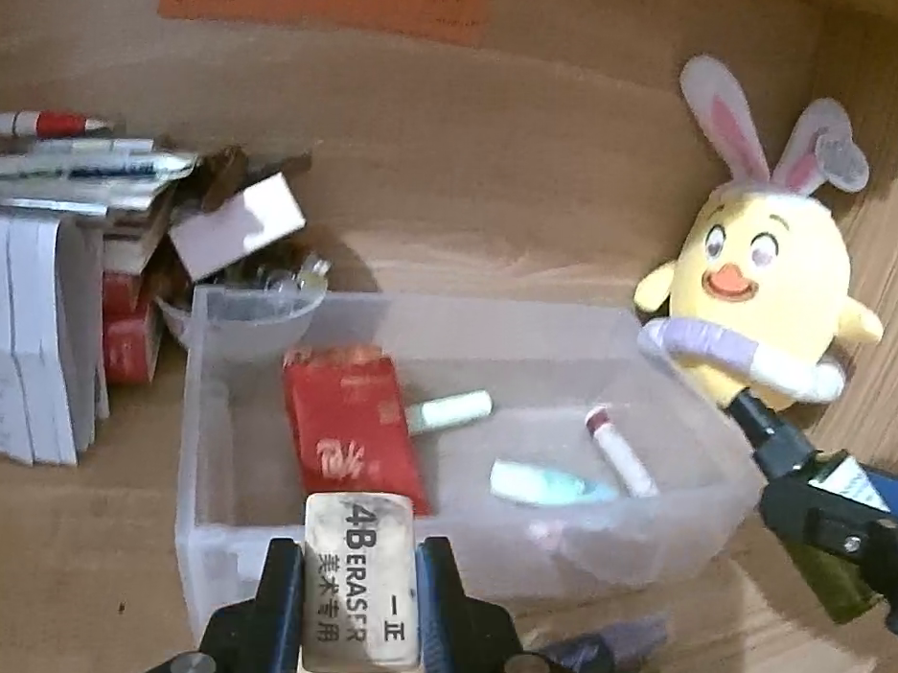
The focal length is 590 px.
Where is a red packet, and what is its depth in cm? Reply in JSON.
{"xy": [355, 431], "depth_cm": 28.3}
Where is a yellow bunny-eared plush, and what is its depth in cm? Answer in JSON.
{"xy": [753, 287], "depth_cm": 34.1}
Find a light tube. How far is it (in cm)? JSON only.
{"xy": [449, 412], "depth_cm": 33.6}
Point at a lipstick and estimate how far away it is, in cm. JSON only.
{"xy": [620, 454], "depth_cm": 32.6}
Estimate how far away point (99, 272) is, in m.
0.28
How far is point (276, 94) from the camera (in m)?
0.34
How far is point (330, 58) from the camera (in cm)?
32.9
